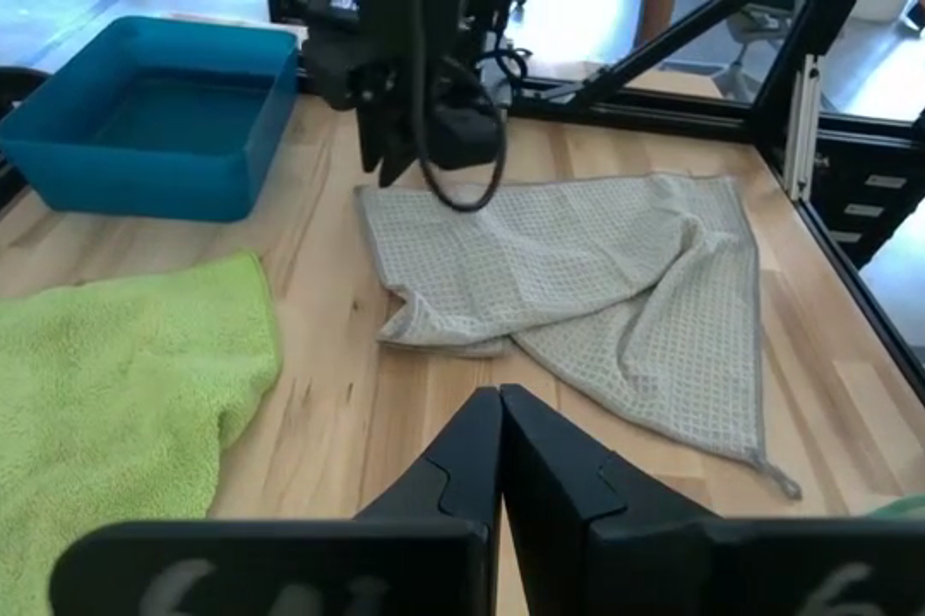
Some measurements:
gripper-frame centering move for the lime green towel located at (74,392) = Left 23.9 cm / down 10.6 cm.
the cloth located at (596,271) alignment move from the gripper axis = Right 11.6 cm / down 7.0 cm.
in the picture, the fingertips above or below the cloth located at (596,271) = Below.
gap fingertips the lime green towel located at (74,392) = 33.2 cm.
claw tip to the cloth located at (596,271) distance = 37.8 cm.
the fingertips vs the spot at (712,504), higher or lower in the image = Higher.
